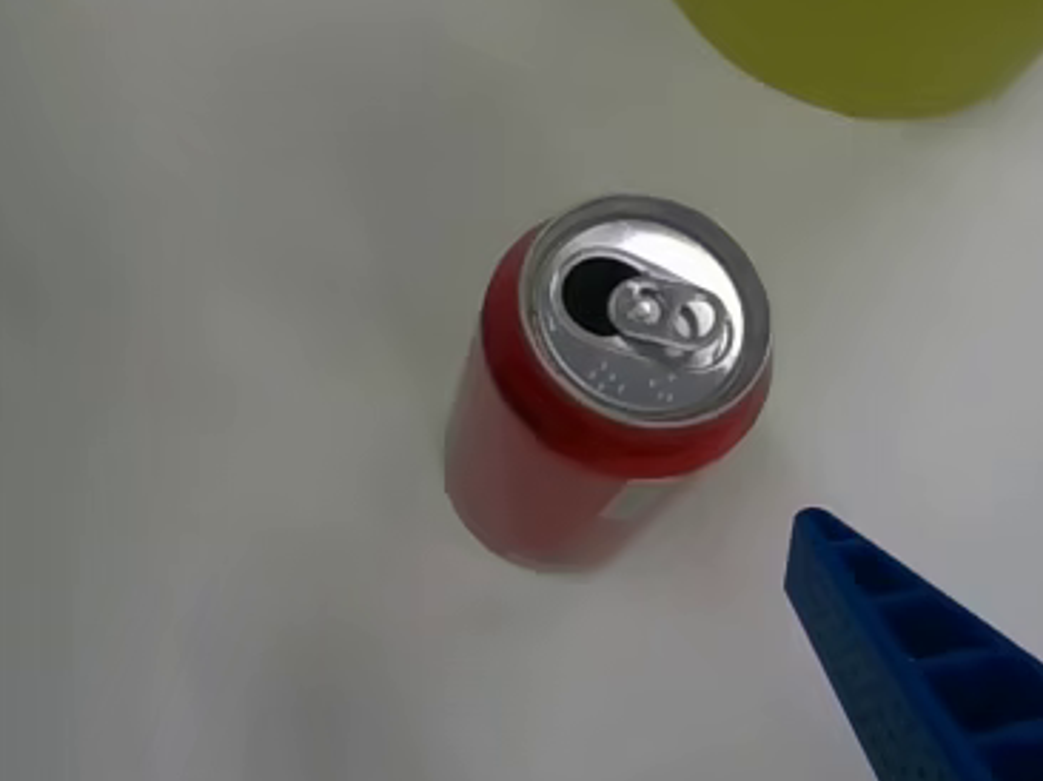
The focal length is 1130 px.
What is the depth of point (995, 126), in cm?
41.5
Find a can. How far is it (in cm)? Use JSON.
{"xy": [591, 369], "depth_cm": 22.8}
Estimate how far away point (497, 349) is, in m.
0.24
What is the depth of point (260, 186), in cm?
38.6
